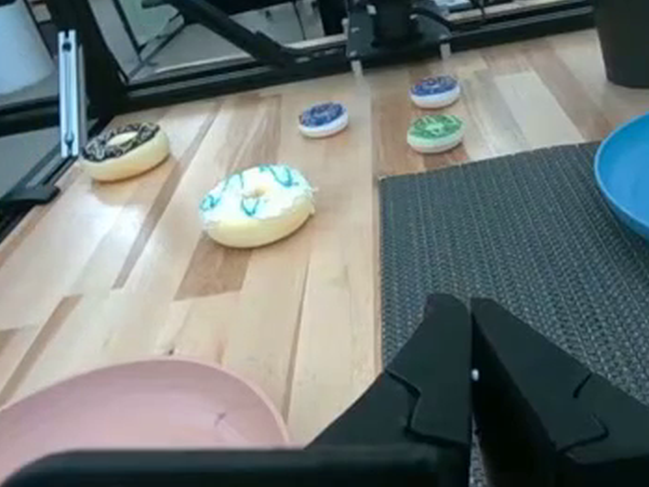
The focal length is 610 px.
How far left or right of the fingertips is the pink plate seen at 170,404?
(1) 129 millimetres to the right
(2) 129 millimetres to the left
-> 2
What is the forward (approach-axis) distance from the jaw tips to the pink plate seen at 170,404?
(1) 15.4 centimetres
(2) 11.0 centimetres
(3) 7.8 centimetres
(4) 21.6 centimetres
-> 1
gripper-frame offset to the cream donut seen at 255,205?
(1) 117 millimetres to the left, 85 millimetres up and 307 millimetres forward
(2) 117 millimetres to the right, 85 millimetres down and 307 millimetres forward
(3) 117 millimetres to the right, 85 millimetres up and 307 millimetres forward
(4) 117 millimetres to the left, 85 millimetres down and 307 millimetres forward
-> 4
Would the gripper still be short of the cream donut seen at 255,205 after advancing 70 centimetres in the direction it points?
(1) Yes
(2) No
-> 2
